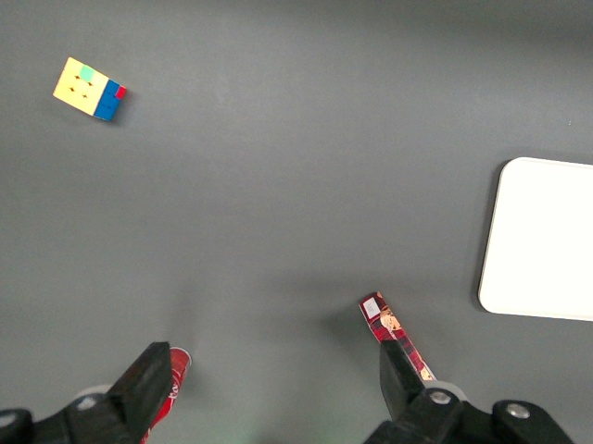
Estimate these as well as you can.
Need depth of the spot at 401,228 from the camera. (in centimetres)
59.8 centimetres.
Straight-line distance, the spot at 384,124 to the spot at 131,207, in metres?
0.426 metres.
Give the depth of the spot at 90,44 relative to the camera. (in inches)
20.7 inches.
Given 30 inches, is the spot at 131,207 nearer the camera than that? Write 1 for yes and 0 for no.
1
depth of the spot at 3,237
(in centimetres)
56.4 centimetres.
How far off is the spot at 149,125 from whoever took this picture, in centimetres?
55.0 centimetres.
